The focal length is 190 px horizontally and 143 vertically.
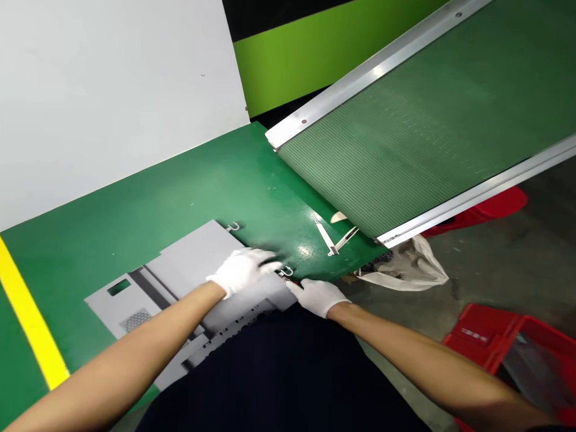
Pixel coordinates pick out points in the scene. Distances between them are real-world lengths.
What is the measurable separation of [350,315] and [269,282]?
203 mm

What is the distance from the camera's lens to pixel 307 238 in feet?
1.842

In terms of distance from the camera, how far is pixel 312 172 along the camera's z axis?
52.0cm

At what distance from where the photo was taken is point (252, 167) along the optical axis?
24.79 inches

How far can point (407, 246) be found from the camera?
0.905 metres

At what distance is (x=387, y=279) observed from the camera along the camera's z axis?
70.7 centimetres

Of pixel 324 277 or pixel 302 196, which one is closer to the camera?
pixel 324 277

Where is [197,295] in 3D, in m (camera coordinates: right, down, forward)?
(-0.157, 0.184, 0.325)

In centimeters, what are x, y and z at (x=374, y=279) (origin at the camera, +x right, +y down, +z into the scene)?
(32.5, 31.7, 72.5)

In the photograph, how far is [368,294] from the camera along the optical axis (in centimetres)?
125.7

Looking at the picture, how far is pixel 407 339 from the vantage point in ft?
1.012

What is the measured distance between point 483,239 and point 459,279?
438 millimetres

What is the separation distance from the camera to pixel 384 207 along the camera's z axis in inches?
18.59

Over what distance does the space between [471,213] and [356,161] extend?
3.033ft

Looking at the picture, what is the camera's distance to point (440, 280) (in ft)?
2.533

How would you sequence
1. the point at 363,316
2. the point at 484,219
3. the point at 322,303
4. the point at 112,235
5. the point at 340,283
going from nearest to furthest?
the point at 363,316
the point at 322,303
the point at 112,235
the point at 484,219
the point at 340,283

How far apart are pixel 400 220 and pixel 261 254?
1.115 feet

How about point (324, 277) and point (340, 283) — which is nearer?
point (324, 277)

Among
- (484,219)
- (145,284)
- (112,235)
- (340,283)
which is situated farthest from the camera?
(340,283)

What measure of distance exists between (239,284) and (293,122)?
528mm

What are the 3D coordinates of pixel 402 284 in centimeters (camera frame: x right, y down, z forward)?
(41.7, 33.0, 70.4)

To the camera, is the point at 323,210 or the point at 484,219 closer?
the point at 323,210

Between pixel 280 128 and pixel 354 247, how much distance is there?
1.583 ft
